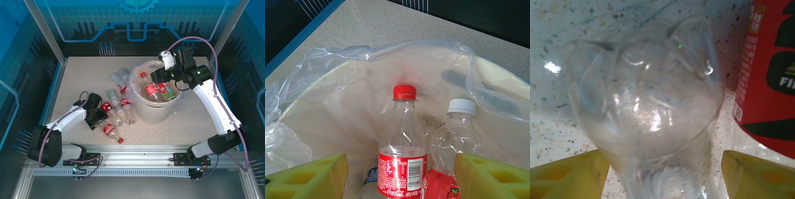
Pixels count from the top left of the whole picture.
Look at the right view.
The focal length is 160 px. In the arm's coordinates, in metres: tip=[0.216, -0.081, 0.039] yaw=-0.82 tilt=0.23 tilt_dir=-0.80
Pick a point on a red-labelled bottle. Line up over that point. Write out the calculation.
Red-labelled bottle: pixel (770, 70)
Where the gripper would land: (657, 133)
Gap right in the image ≈ 0.043 m
Gap up in the image ≈ 0.052 m
Image right, in the arm's axes = (cos(yaw), sin(yaw)) = (cos(-0.82), sin(-0.82)) = (0.682, -0.731)
Image up, in the arm's axes = (-sin(yaw), cos(yaw)) = (0.731, 0.682)
Move = gap right × image right + gap up × image up = 0.043 × (0.682, -0.731) + 0.052 × (0.731, 0.682) = (0.067, 0.004) m
Goal = tip + move = (0.216, -0.081) + (0.067, 0.004) = (0.283, -0.077) m
Distance to move = √(0.067² + 0.004²) = 0.067 m
Lined up to begin with (within 0.02 m)? 0.067 ≥ 0.02, so no
